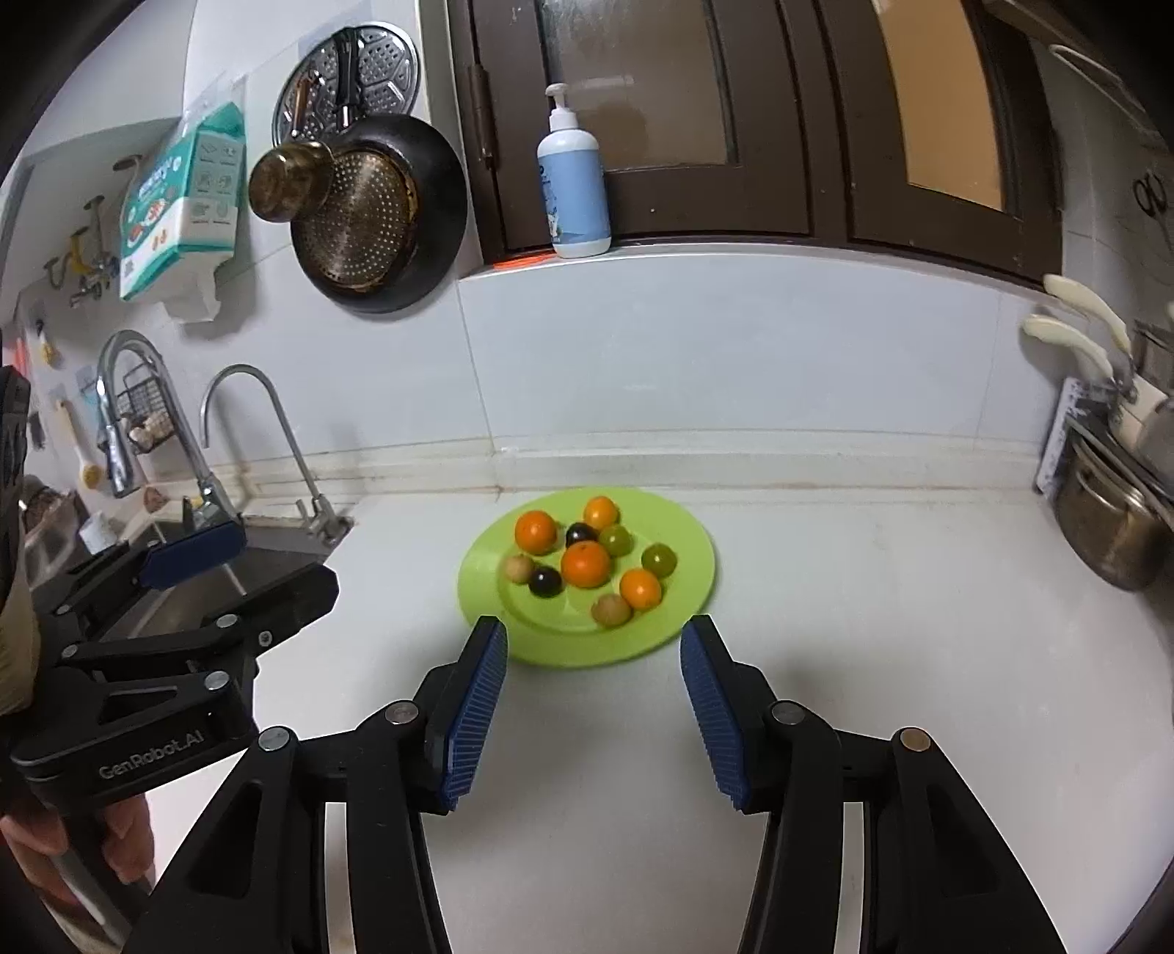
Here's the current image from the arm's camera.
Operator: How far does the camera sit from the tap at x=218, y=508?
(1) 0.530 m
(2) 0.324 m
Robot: (1)
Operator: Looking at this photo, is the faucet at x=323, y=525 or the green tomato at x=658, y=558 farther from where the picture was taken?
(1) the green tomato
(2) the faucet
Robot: (2)
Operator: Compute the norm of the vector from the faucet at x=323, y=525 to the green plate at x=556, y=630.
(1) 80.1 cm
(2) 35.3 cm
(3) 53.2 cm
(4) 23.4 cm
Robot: (2)
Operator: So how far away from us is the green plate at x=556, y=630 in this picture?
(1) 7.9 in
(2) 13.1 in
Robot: (2)
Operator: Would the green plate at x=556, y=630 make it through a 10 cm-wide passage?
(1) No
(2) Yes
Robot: (1)
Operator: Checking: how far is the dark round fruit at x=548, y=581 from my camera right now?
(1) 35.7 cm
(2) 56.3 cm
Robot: (1)
